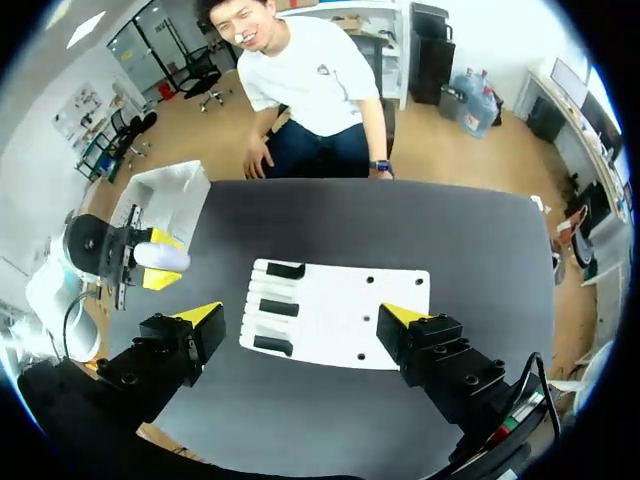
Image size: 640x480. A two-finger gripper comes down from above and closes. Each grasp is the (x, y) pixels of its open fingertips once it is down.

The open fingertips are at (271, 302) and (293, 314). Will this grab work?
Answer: No

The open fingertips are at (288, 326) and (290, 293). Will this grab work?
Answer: Yes

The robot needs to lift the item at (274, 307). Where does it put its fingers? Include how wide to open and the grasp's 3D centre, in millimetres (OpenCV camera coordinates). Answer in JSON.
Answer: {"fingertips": [[280, 321], [284, 296]], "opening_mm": 41, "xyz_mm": [-41, 119, 318]}

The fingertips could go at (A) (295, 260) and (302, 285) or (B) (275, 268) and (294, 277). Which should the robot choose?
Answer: A

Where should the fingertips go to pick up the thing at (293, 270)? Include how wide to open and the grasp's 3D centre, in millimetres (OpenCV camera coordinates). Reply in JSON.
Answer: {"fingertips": [[286, 285], [290, 261]], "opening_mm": 41, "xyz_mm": [-32, 65, 340]}

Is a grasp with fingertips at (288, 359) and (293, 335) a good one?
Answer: Yes

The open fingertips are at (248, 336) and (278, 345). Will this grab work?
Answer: No

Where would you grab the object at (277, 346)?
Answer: [[275, 356], [279, 331]]

